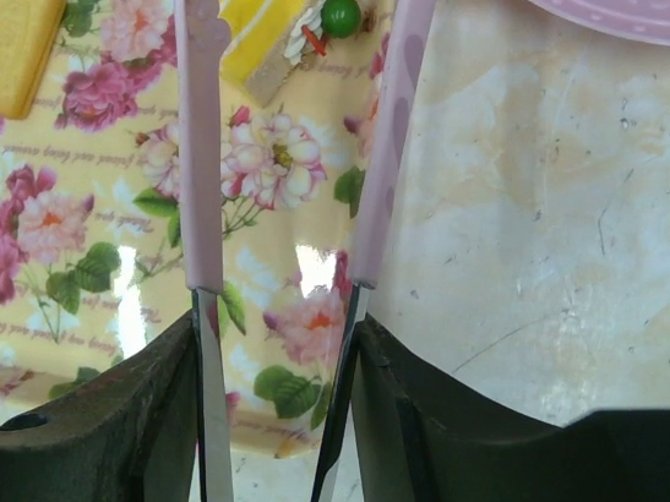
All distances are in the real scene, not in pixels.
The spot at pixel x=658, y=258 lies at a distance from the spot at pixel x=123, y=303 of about 195 mm.
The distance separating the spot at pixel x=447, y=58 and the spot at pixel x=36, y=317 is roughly 193 mm.
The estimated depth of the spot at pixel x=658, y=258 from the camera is 185 mm.
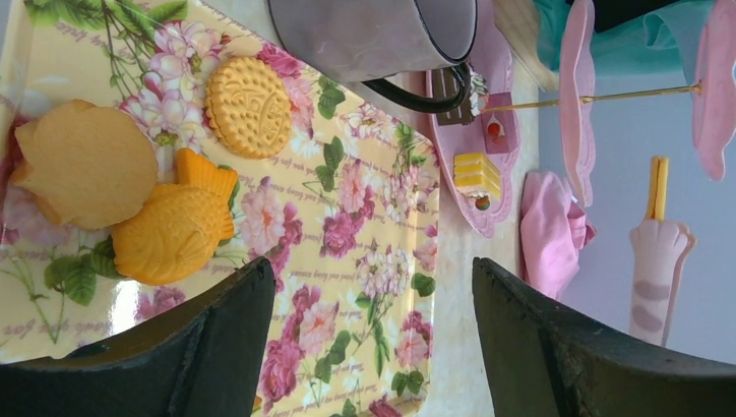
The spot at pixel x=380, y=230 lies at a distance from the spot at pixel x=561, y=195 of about 428 mm.
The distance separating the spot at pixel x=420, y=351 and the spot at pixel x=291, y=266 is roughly 164 mm.
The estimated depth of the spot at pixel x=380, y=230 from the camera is 320 mm.
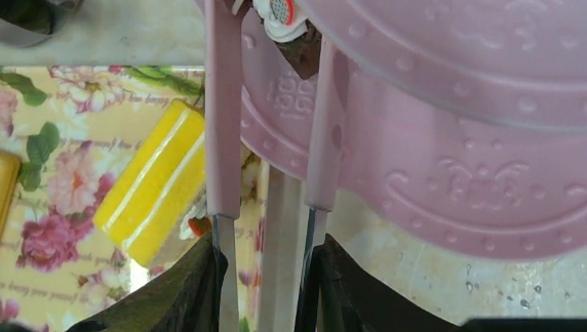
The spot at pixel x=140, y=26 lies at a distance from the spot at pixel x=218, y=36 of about 97 mm.
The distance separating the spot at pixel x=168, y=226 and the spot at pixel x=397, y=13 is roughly 131 mm.
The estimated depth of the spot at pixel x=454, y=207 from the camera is 163 mm.
